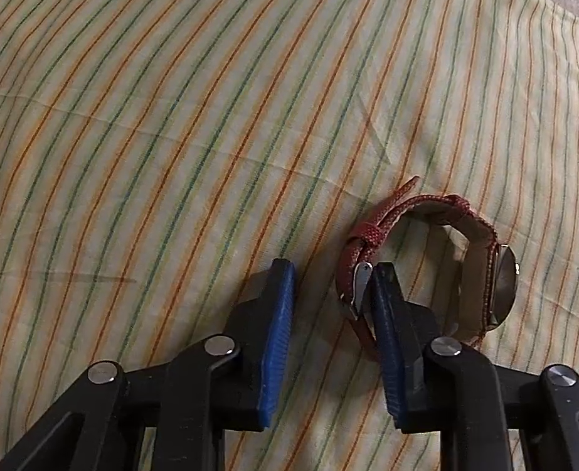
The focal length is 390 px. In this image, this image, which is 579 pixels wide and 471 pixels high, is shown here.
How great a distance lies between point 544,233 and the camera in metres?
0.14

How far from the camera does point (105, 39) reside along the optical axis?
12.9 cm

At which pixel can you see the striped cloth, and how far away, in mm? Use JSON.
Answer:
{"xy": [140, 93], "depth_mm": 128}

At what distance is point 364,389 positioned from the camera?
124 mm

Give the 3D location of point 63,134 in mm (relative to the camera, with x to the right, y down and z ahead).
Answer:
(-85, -34, 123)

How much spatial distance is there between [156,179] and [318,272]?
0.06 m

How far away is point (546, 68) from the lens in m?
0.16

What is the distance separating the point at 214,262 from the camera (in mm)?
124

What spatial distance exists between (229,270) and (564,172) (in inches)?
6.11

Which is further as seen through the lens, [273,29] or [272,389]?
[273,29]

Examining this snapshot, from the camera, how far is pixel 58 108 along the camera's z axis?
123mm

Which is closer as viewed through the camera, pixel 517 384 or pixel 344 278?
pixel 517 384

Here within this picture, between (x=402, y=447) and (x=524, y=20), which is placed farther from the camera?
(x=524, y=20)

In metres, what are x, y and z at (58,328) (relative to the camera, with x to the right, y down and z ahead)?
(-0.080, 0.035, 0.115)

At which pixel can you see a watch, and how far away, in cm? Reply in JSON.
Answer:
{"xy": [423, 262], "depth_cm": 13.2}

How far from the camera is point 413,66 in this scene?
0.14 metres

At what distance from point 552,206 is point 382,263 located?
0.308 ft

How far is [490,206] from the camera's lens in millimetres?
140

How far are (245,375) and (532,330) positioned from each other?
122 millimetres
